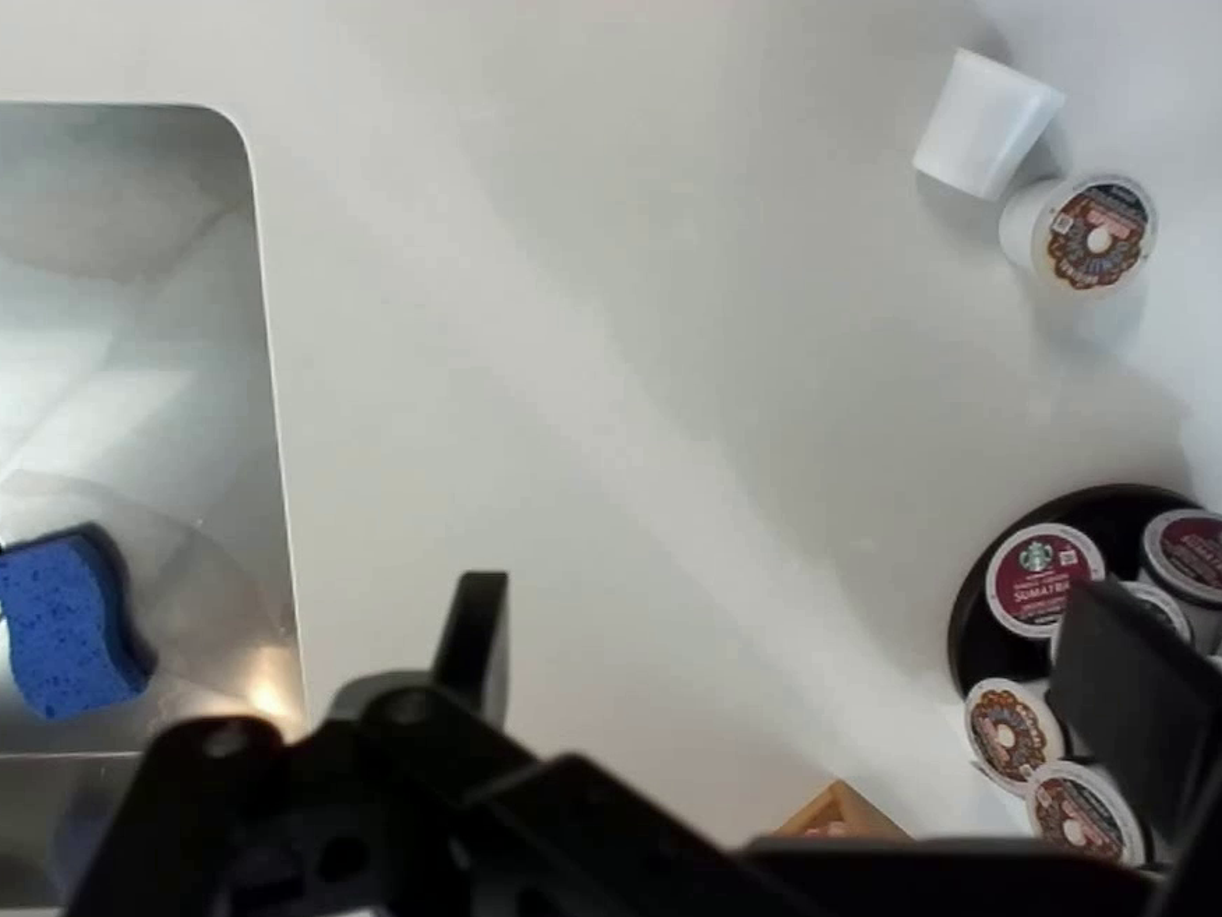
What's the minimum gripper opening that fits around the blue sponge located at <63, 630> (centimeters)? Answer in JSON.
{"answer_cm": 6.1}
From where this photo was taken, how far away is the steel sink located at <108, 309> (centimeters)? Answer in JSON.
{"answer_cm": 44.3}
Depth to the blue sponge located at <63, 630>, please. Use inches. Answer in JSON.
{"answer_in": 19.8}
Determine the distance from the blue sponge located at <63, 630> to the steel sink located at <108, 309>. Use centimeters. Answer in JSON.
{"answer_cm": 16.5}
